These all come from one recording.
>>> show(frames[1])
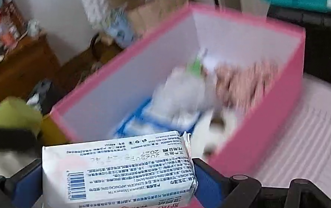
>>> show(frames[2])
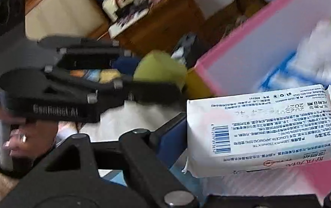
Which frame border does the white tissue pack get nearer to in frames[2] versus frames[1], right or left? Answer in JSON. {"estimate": "right"}
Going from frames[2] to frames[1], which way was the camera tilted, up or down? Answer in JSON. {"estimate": "up"}
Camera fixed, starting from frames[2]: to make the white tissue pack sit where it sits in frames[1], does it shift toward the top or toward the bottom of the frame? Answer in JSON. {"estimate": "toward the bottom"}
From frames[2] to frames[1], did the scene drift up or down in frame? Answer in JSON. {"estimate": "down"}
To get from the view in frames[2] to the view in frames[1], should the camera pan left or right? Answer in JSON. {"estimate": "right"}
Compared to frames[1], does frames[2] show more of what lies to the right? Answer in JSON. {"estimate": "no"}
